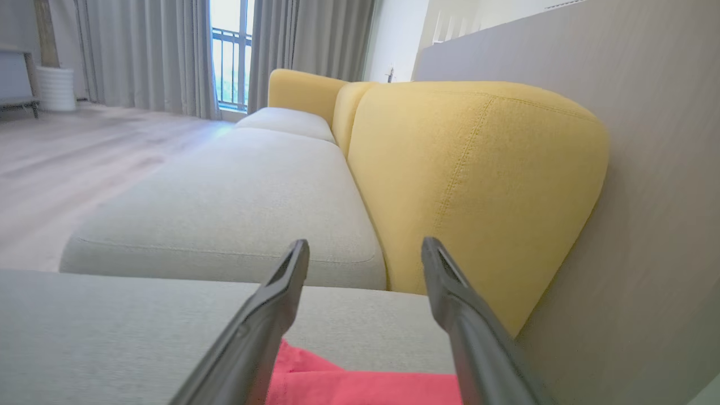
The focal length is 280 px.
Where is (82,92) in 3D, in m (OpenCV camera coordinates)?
(-2.920, -1.168, 2.907)

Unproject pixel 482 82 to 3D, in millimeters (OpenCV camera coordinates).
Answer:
(225, -219, 524)

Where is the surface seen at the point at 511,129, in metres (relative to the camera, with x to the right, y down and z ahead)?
(0.224, -0.106, 0.417)

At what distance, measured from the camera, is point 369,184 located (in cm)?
87.1

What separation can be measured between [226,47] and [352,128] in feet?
8.75

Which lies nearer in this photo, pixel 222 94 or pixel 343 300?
pixel 343 300

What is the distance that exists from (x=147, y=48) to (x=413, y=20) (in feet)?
9.45

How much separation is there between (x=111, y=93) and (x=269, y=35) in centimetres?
182.8

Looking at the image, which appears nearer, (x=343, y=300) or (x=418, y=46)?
(x=343, y=300)

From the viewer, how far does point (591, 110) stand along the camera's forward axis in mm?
550

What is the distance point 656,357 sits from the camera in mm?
378

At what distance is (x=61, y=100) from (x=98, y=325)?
3.32 meters

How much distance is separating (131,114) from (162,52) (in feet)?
2.49

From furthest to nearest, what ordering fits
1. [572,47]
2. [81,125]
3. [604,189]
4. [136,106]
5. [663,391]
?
[136,106] → [81,125] → [572,47] → [604,189] → [663,391]

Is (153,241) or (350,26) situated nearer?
(153,241)

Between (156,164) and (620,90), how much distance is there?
81.48 inches

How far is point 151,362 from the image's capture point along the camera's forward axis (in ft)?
0.71

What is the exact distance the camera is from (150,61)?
299.4 centimetres

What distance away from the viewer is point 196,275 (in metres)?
0.44

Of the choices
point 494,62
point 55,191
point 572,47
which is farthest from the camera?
point 55,191

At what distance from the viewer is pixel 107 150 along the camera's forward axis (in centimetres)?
175.1

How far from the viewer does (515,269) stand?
0.50m

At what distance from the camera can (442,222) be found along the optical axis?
0.46m
